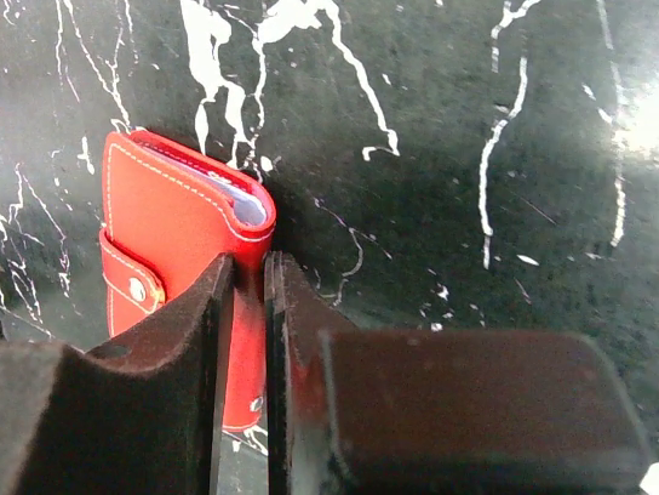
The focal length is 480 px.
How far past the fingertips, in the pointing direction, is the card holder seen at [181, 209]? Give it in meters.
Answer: 0.012 m.
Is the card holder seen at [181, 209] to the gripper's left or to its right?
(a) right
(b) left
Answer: (b)
